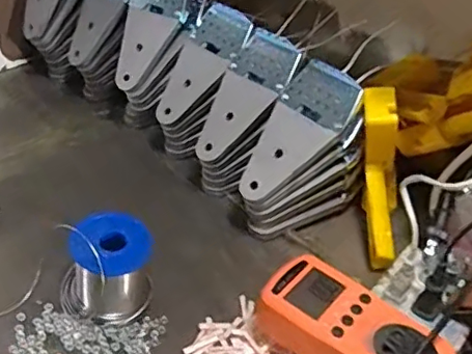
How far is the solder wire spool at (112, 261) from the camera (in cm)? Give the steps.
Edges: (109, 211), (109, 324)
True size ≈ 9.1 cm
Size in pixels = 324 - 211 = 113 px
Focal length ≈ 580 px
Distance = focal length · true size / size in pixels = 580 · 9.1 / 113 = 46.7 cm
